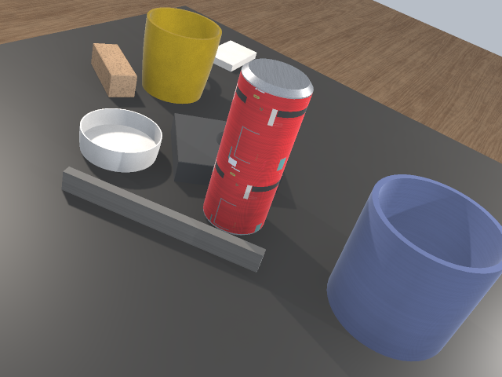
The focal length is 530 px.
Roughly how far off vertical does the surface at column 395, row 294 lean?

Approx. 0 degrees

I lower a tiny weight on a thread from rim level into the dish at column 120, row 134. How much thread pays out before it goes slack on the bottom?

Approx. 0.6 inches

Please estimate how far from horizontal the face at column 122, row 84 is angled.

Approx. 90 degrees

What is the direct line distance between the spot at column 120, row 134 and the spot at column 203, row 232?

Approx. 5.9 inches

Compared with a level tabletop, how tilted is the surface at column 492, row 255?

Approx. 90 degrees

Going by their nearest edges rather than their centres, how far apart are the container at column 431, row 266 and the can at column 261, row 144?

Approx. 2.6 inches

